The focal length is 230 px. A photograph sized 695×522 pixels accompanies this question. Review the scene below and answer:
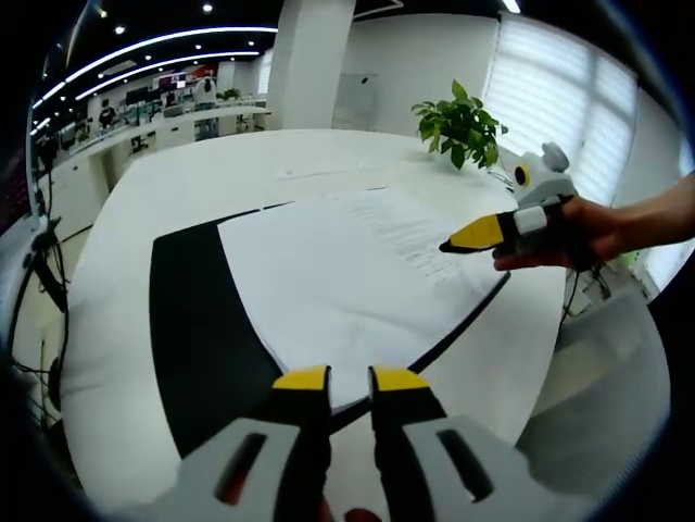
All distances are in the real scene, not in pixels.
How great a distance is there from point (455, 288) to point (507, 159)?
7.738 ft

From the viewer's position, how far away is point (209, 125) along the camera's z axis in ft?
10.441

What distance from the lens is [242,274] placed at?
0.237 m

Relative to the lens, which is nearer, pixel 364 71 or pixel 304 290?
pixel 304 290

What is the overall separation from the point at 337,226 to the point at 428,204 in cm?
25.0

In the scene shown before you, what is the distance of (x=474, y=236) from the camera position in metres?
0.188

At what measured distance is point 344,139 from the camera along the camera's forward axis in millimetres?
875

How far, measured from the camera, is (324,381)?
0.300ft

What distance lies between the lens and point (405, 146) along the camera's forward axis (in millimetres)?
1021

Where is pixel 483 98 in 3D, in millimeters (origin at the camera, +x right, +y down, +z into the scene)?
(1410, -1718, 1647)

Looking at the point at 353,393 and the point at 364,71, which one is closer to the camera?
the point at 353,393

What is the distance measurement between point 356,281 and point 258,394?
0.155 m

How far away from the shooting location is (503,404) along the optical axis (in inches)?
6.31

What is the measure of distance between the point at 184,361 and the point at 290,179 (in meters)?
0.402

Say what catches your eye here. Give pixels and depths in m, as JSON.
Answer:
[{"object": "potted plant", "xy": [462, 124], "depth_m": 0.689}]

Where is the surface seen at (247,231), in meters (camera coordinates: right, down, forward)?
(-0.144, -0.042, 0.296)

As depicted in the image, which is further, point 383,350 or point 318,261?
point 318,261

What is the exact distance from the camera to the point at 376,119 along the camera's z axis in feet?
9.057
